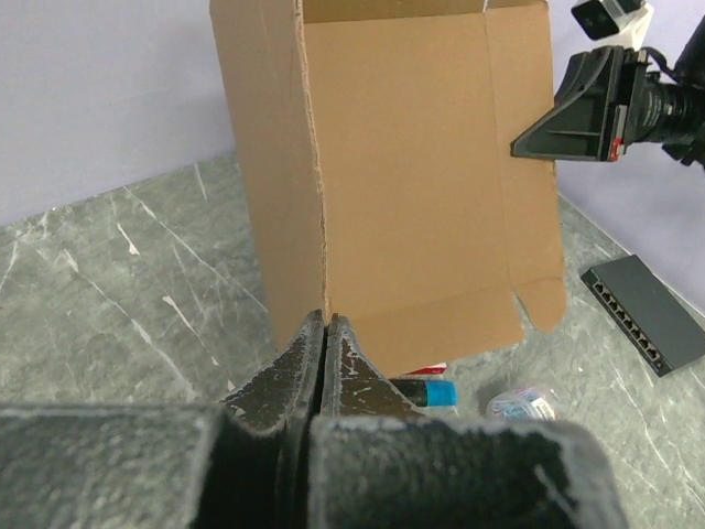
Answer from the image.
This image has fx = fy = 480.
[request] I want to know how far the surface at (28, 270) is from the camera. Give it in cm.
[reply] about 46.1 centimetres
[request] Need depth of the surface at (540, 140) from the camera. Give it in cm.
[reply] about 43.8 centimetres
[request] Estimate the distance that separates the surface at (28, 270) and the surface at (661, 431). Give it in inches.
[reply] about 27.6 inches
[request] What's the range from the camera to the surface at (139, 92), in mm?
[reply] about 497 millimetres
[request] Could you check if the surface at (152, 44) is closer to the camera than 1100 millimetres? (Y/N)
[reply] Y
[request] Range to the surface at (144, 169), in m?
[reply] about 0.564 metres
